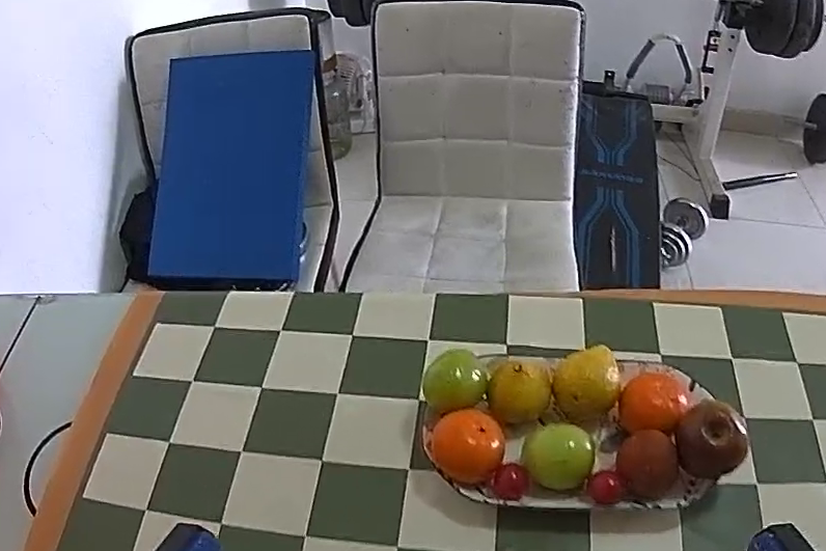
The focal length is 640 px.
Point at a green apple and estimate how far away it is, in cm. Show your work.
Position in the image: (559, 455)
Opposite edges: (522, 449), (595, 463)
Size in the image = √((595 - 522)² + (463 - 449)²) = 74 px
True size ≈ 6.0 cm
Distance = focal length × true size / size in the image = 640 × 6.0 / 74 = 51.9 cm
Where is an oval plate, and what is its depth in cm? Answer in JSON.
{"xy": [530, 501], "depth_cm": 50.4}
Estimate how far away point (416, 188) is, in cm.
127.3
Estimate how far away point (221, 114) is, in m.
1.04
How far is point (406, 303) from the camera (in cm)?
67.7
